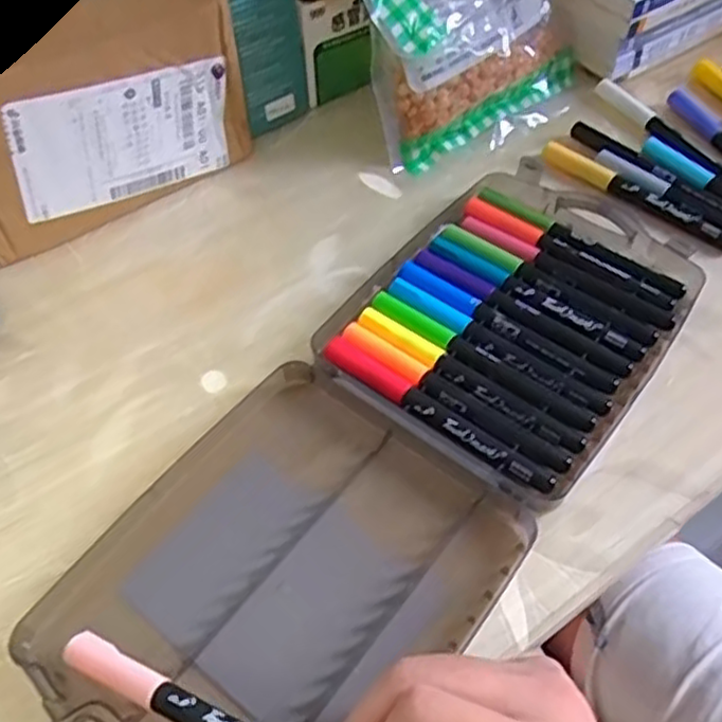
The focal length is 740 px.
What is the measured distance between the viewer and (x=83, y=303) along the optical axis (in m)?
0.421

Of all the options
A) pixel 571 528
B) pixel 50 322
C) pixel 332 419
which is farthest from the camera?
pixel 50 322

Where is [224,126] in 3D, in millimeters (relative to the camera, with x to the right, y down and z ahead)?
(-86, -148, 469)

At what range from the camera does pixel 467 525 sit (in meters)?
0.334

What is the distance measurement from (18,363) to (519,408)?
26.4 cm

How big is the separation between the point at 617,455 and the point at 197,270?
257 millimetres

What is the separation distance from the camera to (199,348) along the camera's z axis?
0.403m

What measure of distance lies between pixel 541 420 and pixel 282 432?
0.417 ft

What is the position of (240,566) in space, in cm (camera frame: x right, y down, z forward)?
(-5.3, 9.1, 32.8)

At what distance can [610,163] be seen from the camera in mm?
473

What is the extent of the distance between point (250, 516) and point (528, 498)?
12.8cm

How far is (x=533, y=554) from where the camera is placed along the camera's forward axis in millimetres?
329

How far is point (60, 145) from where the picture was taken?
1.318 feet

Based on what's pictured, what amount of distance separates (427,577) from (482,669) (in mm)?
82

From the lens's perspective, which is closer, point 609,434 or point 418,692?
point 418,692

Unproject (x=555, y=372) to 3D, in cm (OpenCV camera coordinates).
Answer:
(9.9, 0.6, 37.1)

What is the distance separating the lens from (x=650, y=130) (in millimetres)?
496

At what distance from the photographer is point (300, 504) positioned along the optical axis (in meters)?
0.345

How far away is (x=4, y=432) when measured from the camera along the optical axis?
371 millimetres

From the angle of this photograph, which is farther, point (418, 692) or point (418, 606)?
point (418, 606)

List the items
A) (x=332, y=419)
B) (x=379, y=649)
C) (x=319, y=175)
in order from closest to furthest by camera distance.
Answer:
(x=379, y=649), (x=332, y=419), (x=319, y=175)

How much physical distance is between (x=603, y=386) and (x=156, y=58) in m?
0.298
